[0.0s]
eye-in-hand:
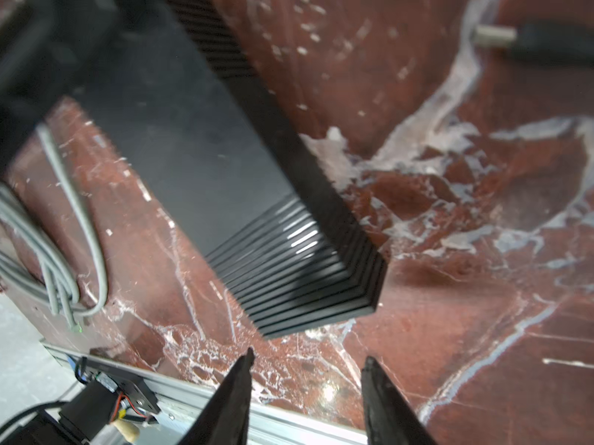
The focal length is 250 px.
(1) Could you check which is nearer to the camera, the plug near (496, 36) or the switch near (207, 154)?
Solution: The plug, by the look of it.
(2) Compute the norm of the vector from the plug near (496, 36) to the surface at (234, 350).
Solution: About 22.8 centimeters apart.
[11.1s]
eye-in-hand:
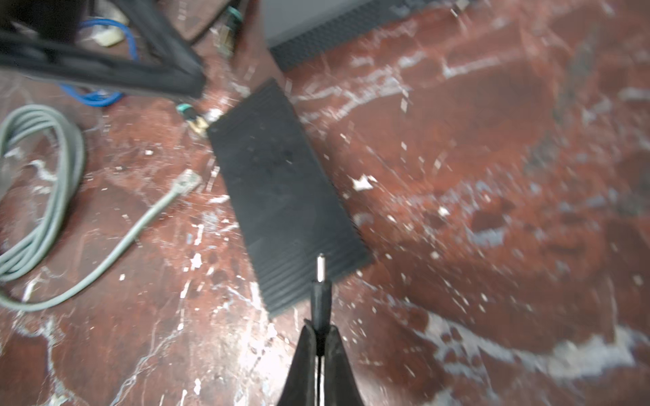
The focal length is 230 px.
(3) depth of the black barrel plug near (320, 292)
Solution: The black barrel plug near (320, 292) sits about 8.4 centimeters away.
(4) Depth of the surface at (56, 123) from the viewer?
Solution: Roughly 28.7 centimeters from the viewpoint.
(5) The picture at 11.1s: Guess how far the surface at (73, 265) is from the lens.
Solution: 23.2 centimeters or so.
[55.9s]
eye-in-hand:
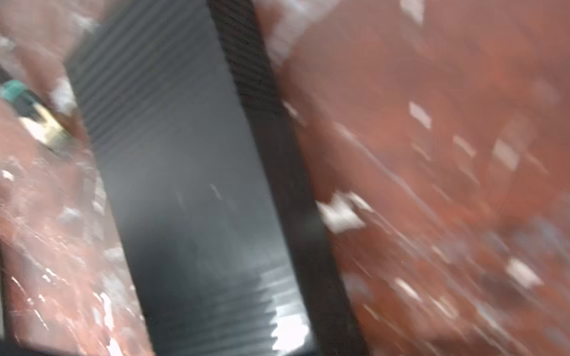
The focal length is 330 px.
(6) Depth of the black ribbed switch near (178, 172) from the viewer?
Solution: 10.4 centimeters, roughly.
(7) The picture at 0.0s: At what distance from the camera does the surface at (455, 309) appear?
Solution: It's 10.6 centimeters away.
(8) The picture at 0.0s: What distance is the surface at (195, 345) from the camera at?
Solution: Roughly 23.4 centimeters.
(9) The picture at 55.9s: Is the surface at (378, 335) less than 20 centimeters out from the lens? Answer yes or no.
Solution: Yes.
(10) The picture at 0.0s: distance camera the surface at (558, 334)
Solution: 9.2 centimeters from the camera.
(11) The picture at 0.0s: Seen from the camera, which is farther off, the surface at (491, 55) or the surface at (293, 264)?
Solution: The surface at (293, 264), it's more distant.
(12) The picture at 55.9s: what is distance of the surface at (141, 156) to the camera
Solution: Its depth is about 11.2 centimeters.
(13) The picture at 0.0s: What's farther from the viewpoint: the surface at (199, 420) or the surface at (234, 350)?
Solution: The surface at (234, 350) is more distant.
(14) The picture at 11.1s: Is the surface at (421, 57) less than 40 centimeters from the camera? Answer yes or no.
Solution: Yes.
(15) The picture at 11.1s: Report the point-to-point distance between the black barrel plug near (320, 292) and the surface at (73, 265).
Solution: I get 29.1 centimeters.
